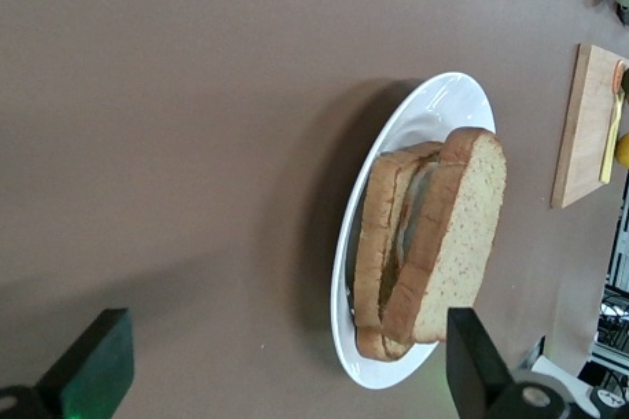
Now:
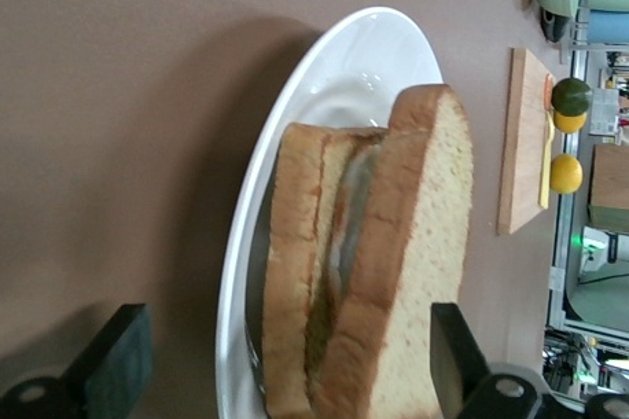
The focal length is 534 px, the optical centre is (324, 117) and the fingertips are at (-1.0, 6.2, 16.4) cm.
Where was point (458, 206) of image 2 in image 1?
[488, 206]
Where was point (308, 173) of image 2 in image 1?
[386, 190]
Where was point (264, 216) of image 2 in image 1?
[359, 211]
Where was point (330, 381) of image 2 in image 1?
[392, 309]
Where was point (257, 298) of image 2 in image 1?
[353, 258]
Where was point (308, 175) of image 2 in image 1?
[386, 191]
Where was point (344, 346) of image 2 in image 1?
[401, 291]
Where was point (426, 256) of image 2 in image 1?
[458, 241]
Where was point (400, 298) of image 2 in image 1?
[437, 267]
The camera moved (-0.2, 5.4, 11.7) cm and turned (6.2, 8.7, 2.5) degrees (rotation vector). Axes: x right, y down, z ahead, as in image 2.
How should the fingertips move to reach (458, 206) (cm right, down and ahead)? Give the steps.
In image 1: (488, 206)
Lens distortion: small
Without the rotation = (488, 206) rotated by (-6.2, -8.7, -2.5) degrees = (410, 257)
Parallax in y = 257 - 206 = 51 px
Pixels from centre = 257 - 117 = 140 px
Depth = (focal length · move down - pixels from centre · move ahead) / parallax = (534 · 5.4 - 140 · 11.7) / 51 = (2883.6 - 1638) / 51 = 1245.6 / 51 = 24.4 cm
Right of the camera = (x - centre x) · depth / focal length = (458 - 324) · 24.4 / 534 = 6.1 cm
Down from the camera = (y - centre y) · depth / focal length = (206 - 117) · 24.4 / 534 = 4.1 cm
Offset = (right, down, depth) - fingertips = (6.1, 4.1, 24.4) - (-1.0, 6.2, 16.4) = (7.1, -2.1, 8.0) cm
Between the fingers? no
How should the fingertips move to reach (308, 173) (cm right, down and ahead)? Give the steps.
In image 1: (386, 190)
Lens distortion: small
Without the rotation = (386, 190) rotated by (-6.2, -8.7, -2.5) degrees = (309, 248)
Parallax in y = 248 - 173 = 75 px
Pixels from centre = 248 - 117 = 131 px
Depth = (focal length · move down - pixels from centre · move ahead) / parallax = (534 · 5.4 - 131 · 11.7) / 75 = (2883.6 - 1532.7) / 75 = 1350.9 / 75 = 18.0 cm
Right of the camera = (x - centre x) · depth / focal length = (308 - 324) · 18.0 / 534 = -0.5 cm
Down from the camera = (y - centre y) · depth / focal length = (173 - 117) · 18.0 / 534 = 1.9 cm
Offset = (right, down, depth) - fingertips = (-0.5, 1.9, 18.0) - (-1.0, 6.2, 16.4) = (0.5, -4.3, 1.6) cm
Between the fingers? no
